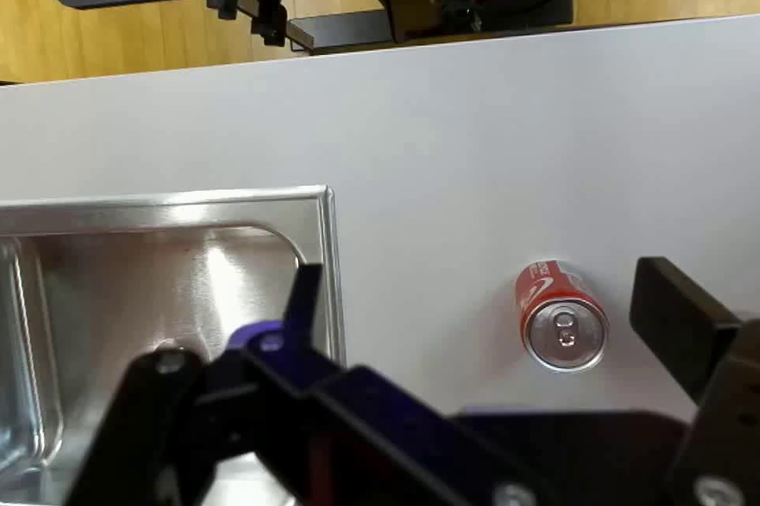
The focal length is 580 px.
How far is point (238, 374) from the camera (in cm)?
11.4
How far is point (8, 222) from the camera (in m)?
0.551
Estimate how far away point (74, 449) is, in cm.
60.9
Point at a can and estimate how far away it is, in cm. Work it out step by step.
Location: (563, 319)
Edges: (520, 320), (602, 310)
Size in pixels = sqrt((602 - 520)^2 + (320 - 310)^2) = 83 px
Physical size: about 5.5 cm
Depth = focal length * physical size / size in pixels = 580 * 5.5 / 83 = 38.4 cm
